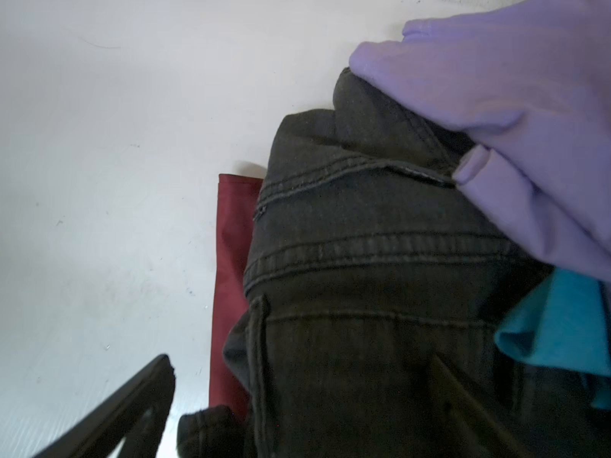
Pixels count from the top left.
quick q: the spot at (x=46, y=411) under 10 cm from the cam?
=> No.
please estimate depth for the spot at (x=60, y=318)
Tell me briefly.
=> About 19.4 cm from the camera.
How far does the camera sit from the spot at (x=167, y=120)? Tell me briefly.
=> Roughly 22.9 cm.
